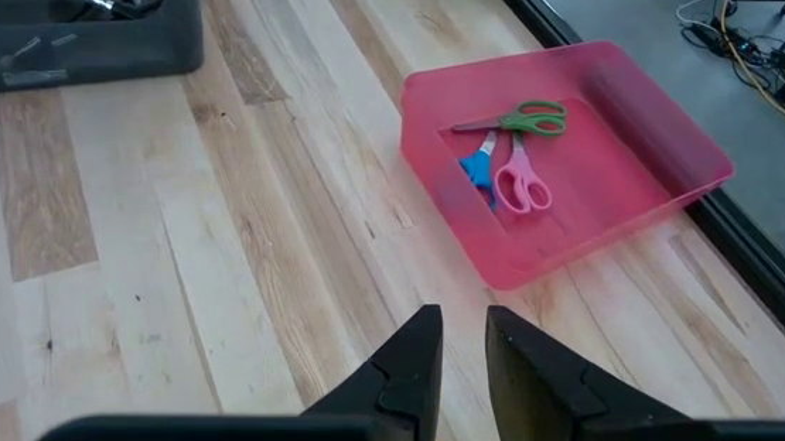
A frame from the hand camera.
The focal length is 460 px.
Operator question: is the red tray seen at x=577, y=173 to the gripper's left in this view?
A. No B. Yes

A. No

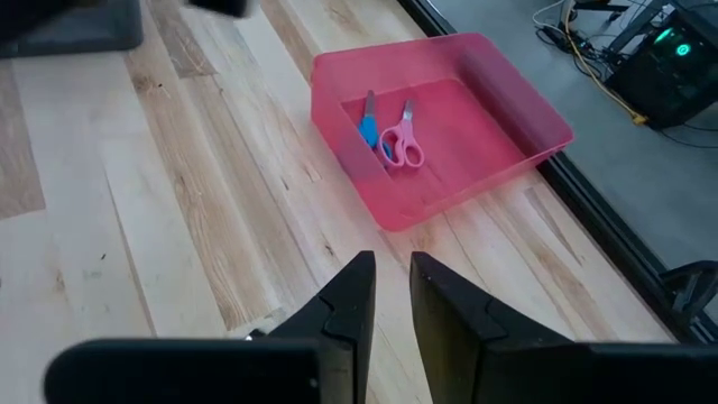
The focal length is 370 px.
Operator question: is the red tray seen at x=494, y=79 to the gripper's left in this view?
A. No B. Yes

A. No

